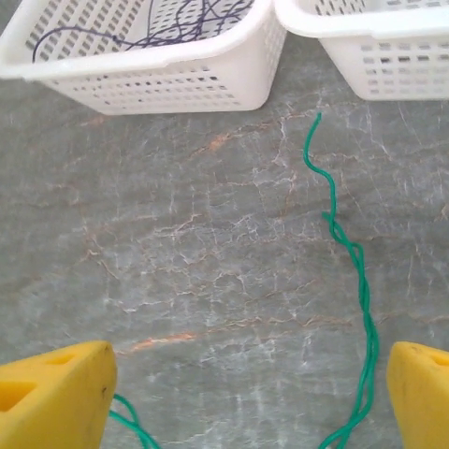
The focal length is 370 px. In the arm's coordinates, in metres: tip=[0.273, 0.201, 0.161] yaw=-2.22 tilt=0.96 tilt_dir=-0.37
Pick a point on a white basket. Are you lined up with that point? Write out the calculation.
White basket: at (223, 72)
Spot straight below the gripper: (342, 381)
Offset right in the picture ≈ -0.051 m
Offset up in the picture ≈ 0.198 m
Picture right, in the arm's axes = (cos(yaw), sin(yaw)) = (cos(-2.22), sin(-2.22)) = (-0.605, -0.797)
Picture up, in the arm's axes = (-sin(yaw), cos(yaw)) = (0.797, -0.605)
Move = offset right · picture right + offset up · picture up = -0.051 · (-0.605, -0.797) + 0.198 · (0.797, -0.605) = (0.189, -0.079) m
Target = tip + move = (0.273, 0.201) + (0.189, -0.079) = (0.462, 0.122) m
Length of the move = √(0.189² + (-0.079)²) = 0.205 m
Lined up (within 0.02 m)? 0.205 ≥ 0.02, so no
